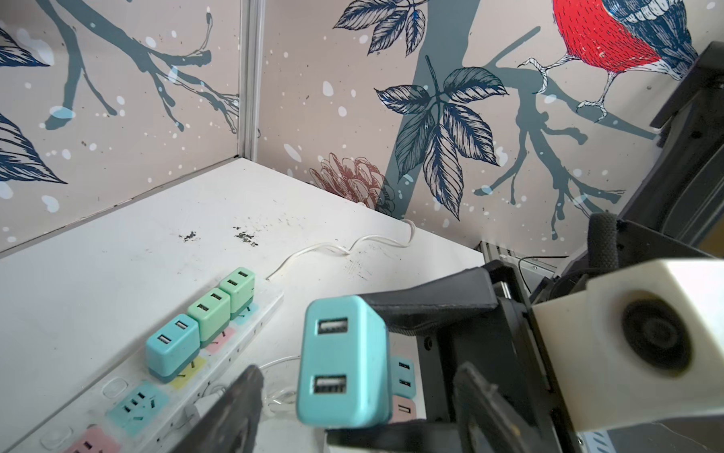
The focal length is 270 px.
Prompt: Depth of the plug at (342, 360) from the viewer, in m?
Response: 0.097

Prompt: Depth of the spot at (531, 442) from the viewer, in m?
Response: 0.064

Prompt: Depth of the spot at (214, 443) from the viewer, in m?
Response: 0.063

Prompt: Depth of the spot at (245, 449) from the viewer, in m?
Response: 0.081

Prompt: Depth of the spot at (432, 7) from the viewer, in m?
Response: 0.533

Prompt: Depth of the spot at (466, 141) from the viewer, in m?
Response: 0.636

